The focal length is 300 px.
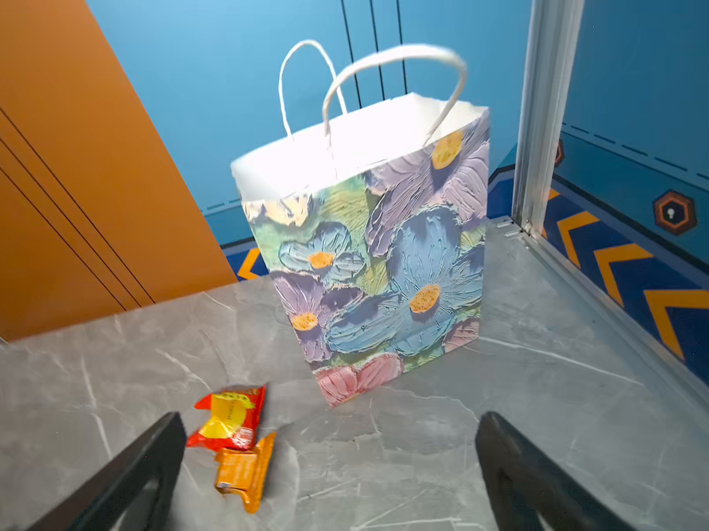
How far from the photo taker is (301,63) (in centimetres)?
42.6

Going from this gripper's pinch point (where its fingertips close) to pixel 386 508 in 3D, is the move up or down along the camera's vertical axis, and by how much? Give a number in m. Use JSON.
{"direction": "down", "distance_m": 0.168}

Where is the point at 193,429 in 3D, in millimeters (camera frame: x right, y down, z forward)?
(-217, 205, 388)

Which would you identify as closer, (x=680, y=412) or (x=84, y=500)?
(x=84, y=500)

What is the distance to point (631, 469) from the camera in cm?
28.6

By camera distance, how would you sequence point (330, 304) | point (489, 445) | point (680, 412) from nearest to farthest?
point (489, 445) < point (330, 304) < point (680, 412)

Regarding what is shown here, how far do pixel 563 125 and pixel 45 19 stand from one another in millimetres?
740

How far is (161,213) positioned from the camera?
0.523 meters

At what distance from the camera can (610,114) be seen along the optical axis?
1.304ft

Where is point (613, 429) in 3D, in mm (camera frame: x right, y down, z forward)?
(244, 145, 310)

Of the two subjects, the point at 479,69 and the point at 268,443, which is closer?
the point at 268,443

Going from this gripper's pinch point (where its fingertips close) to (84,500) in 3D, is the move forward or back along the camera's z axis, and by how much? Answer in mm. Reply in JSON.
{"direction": "back", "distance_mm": 36}

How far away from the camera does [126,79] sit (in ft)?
1.316

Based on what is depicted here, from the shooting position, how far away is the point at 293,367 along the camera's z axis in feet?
1.409

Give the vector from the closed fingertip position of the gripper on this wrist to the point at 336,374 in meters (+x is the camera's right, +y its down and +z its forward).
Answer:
(-0.013, 0.067, 0.246)

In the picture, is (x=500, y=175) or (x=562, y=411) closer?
(x=562, y=411)

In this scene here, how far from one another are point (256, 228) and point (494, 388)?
0.312 meters

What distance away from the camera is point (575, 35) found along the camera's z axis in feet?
1.348

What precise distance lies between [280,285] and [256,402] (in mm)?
213

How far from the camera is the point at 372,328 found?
0.311m

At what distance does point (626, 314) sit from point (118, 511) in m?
0.571

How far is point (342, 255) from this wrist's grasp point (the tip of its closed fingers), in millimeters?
154

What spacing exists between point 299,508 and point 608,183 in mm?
528

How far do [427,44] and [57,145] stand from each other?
0.596 m

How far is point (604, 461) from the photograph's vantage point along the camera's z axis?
0.961ft

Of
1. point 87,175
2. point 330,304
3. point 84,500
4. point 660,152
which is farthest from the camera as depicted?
point 87,175

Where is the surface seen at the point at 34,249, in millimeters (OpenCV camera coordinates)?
(-623, -28, 528)
